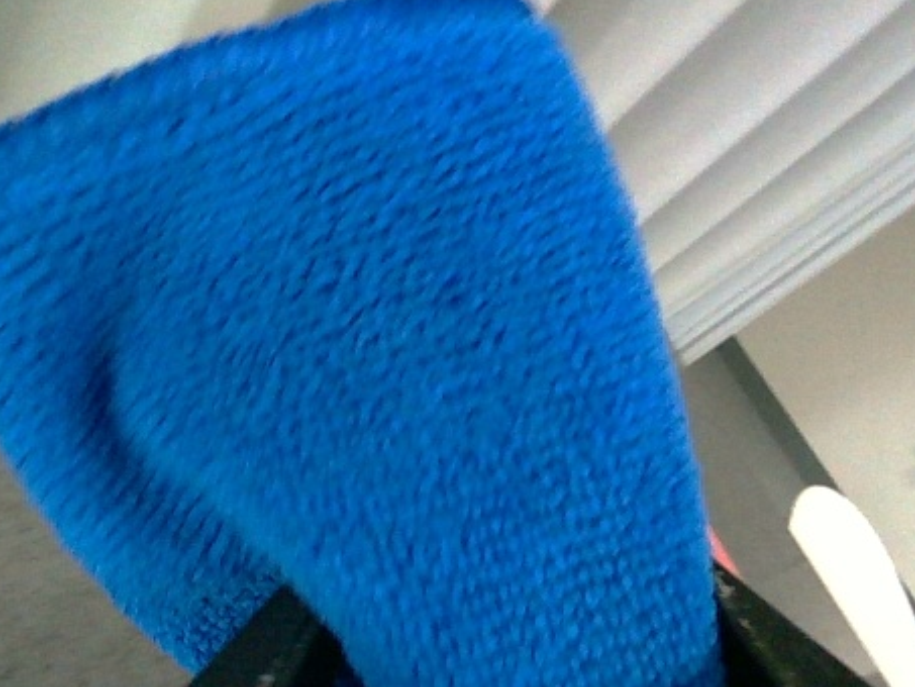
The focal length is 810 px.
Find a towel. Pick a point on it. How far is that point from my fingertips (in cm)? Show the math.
Where the fingertips would meet: pixel (496, 580), depth ≈ 10.2 cm
Towel: pixel (289, 306), depth ≈ 7.7 cm
Forward = object depth - fingertip depth = 7.7 - 10.2 = -2.5 cm
Right of the fingertips ≈ -2.2 cm
Down from the fingertips ≈ -3.1 cm
Distance = √(forward² + right² + down²) = √((-2.5)² + (-2.2)² + (-3.1)²) = 4.5 cm
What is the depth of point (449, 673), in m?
0.078
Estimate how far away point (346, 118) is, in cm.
7.5
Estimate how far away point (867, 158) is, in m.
0.778
